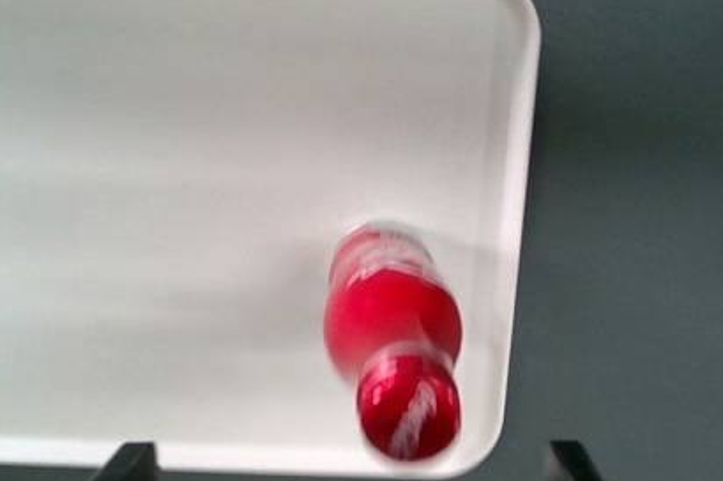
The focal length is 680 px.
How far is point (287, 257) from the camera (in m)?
0.347
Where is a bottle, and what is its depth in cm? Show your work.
Position in the image: (393, 326)
Edges: (326, 343), (460, 343)
Size in pixels = 460 - 326 = 134 px
Physical size ~ 5.2 cm
Distance from the camera = focal length * physical size / size in pixels = 680 * 5.2 / 134 = 26.4 cm
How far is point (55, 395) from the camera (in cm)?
34.6
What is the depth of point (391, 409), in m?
0.209
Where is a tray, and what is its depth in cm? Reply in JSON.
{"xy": [103, 149], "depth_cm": 33.2}
